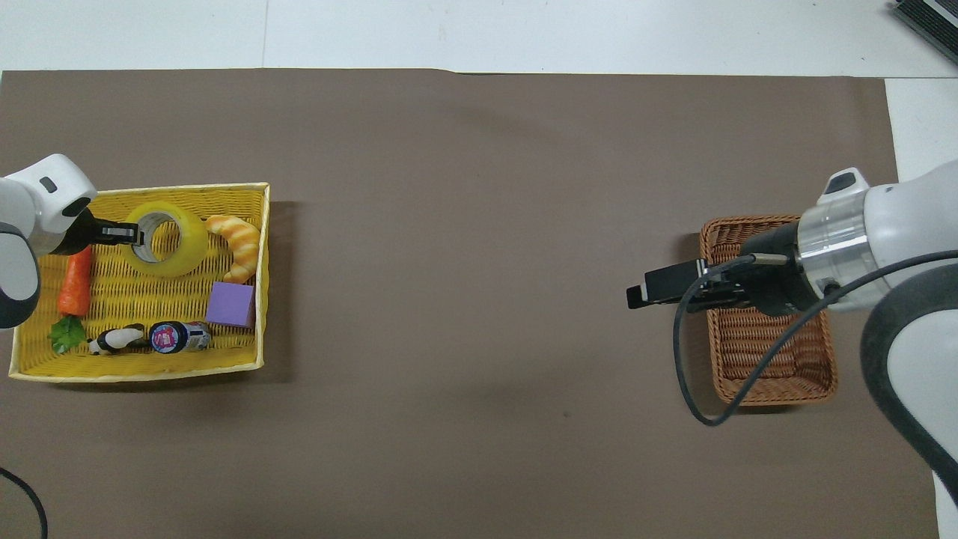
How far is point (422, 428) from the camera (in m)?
0.845
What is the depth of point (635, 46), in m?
0.948
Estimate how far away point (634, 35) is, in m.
0.954
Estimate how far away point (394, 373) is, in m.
0.854
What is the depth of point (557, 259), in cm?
88.5
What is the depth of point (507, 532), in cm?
82.3
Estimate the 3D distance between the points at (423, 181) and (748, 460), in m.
0.719
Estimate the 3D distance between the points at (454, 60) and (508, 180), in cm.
24.8
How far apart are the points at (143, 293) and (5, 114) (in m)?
0.435
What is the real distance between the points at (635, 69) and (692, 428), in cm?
64.0
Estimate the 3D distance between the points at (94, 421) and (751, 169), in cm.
118.1
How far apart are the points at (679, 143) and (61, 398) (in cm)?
113.0
